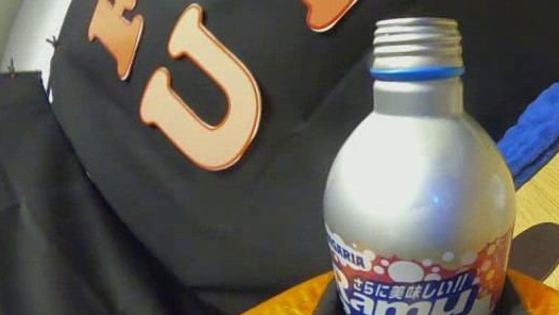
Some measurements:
Question: Estimate depth: the point at (x=435, y=122).
[A] 5.9 centimeters
[B] 8.3 centimeters
Answer: B

Question: camera-to-point at (x=280, y=10) minus camera-to-point at (x=557, y=309)?
[A] 88.9 centimeters
[B] 183.0 centimeters
[C] 43.2 centimeters
[D] 21.0 centimeters
Answer: C

Question: Check whether the distance from the camera to the point at (x=191, y=292) exceeds 120 centimeters.
[A] No
[B] Yes
Answer: A

Question: how far the point at (x=557, y=309) from the point at (x=280, y=10)
[A] 55.0 centimeters
[B] 89.5 centimeters
Answer: A

Question: How far does the camera sit from the point at (x=183, y=69)?
[A] 64.9 centimeters
[B] 38.4 centimeters
Answer: A

Question: How much is the distance from the point at (x=183, y=69) to the point at (x=435, y=122)?
[A] 14.0 centimeters
[B] 137.4 centimeters
[C] 29.9 centimeters
[D] 64.1 centimeters
Answer: D

